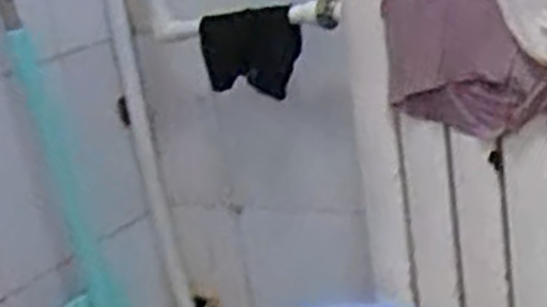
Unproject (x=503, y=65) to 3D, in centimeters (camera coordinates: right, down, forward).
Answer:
(27.1, -10.4, 109.4)

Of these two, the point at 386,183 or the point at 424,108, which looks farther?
the point at 386,183

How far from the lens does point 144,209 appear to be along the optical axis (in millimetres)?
1529

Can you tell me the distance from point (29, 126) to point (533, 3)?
769mm

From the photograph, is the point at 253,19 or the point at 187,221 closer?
the point at 253,19

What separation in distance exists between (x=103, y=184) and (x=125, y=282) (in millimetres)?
159

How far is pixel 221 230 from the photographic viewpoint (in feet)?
5.019

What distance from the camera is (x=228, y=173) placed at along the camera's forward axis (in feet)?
5.029

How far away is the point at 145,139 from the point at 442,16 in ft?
1.879

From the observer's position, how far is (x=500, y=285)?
1223mm

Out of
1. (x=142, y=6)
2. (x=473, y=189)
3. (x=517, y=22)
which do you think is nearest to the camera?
(x=517, y=22)

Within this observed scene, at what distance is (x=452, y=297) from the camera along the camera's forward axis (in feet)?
4.144

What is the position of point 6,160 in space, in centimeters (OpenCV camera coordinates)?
(-37.5, 0.9, 135.9)

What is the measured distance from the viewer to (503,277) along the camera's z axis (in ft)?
4.004

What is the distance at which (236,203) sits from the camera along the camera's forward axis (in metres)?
1.537

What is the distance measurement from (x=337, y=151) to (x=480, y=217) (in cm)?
21.8

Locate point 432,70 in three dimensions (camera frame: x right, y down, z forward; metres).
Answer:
(0.193, -0.101, 1.139)

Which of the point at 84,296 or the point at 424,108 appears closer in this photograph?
the point at 424,108

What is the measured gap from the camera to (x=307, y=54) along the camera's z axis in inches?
51.92

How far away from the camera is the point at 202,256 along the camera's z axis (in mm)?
1626

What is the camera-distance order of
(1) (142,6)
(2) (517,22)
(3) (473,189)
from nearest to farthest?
(2) (517,22)
(3) (473,189)
(1) (142,6)

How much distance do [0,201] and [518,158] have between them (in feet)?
2.321

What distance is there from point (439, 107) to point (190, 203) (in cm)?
53.1
